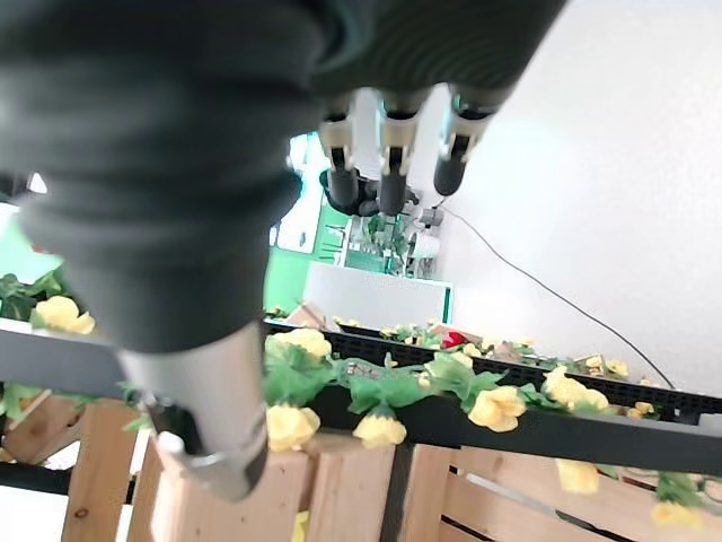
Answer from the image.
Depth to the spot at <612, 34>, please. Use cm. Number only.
133.8
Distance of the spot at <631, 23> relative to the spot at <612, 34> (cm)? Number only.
9.0
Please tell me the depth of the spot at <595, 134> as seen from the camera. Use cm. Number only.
130.2
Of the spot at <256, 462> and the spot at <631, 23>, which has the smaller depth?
spot at <256, 462>
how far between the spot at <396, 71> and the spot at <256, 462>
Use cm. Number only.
9.6
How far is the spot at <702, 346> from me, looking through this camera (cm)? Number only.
79.5
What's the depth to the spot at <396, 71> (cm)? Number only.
7.6
